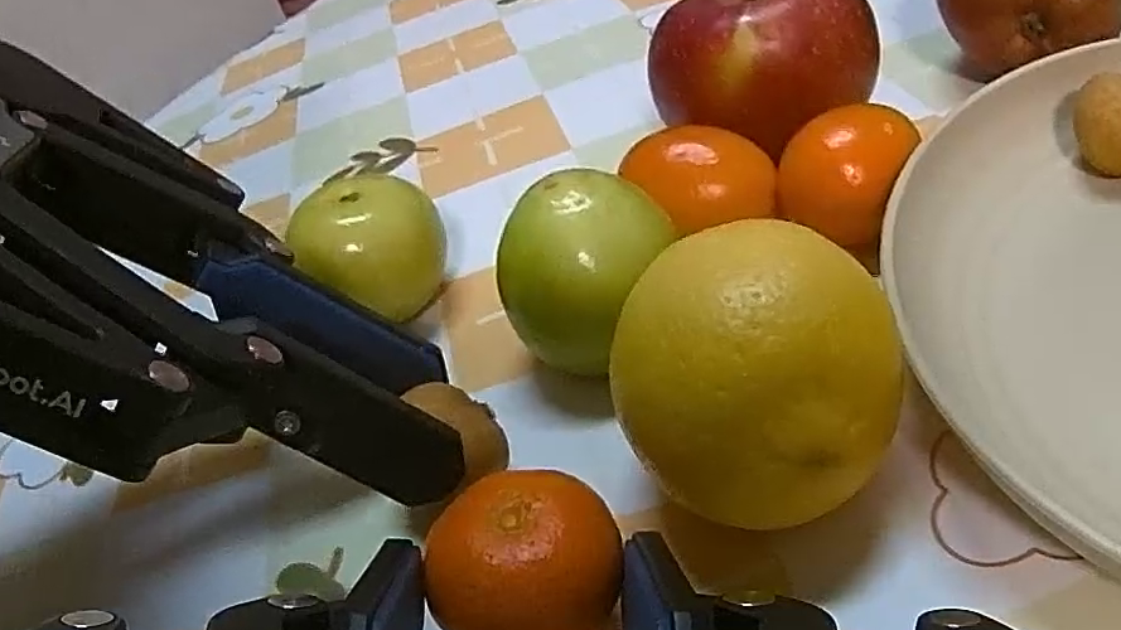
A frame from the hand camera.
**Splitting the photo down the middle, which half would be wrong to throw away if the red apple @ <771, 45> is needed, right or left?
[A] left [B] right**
[B]

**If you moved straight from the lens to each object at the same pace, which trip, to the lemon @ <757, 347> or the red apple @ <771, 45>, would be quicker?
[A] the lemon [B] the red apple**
[A]

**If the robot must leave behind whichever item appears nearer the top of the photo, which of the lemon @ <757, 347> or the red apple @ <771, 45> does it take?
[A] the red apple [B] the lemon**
[B]

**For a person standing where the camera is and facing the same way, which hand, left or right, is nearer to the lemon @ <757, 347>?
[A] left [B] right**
[B]

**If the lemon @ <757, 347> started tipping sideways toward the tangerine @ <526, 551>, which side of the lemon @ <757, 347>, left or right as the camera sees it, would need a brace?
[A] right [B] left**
[B]

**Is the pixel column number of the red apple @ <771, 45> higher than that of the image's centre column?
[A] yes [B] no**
[A]

